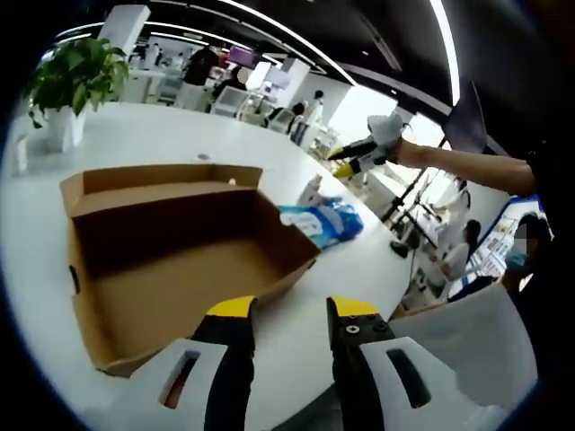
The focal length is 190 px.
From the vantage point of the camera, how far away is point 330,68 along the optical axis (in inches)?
184.48

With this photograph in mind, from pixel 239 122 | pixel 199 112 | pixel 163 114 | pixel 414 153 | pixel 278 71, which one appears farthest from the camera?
pixel 278 71

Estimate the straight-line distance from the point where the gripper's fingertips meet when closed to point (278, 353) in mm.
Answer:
149

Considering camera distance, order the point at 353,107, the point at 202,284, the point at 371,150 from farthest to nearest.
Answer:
1. the point at 353,107
2. the point at 371,150
3. the point at 202,284

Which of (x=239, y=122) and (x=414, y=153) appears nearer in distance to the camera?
(x=414, y=153)

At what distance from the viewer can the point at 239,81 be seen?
2156 mm

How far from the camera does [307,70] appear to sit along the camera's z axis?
518.5cm

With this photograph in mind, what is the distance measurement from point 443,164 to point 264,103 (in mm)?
3966

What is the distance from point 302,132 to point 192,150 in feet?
11.255

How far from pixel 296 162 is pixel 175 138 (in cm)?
53.0

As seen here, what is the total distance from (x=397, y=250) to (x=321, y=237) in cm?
40.4

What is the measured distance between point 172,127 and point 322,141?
4235 millimetres

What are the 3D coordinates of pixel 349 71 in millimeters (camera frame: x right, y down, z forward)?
(1598, -4111, 4164)

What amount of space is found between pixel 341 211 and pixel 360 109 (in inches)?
205.54

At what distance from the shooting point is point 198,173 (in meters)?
0.364

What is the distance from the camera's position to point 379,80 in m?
3.534

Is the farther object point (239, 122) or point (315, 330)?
point (239, 122)

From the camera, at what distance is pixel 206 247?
272 millimetres

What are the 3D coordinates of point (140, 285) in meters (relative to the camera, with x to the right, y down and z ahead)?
(-0.191, 0.088, 0.166)

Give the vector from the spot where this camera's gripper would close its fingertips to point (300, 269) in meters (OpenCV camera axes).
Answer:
(0.010, 0.017, 0.100)

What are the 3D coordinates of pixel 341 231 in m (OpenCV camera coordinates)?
(0.119, 0.042, 0.467)

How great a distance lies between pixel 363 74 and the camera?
3.796 m

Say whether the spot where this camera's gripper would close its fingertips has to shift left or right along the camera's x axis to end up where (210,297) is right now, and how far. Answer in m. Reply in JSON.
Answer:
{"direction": "left", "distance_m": 0.106}

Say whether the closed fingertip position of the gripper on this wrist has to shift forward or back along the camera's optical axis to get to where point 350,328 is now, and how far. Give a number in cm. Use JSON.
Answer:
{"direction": "back", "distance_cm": 5.3}

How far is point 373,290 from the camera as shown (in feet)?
1.287

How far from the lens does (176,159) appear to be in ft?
1.352

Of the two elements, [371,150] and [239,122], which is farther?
[239,122]
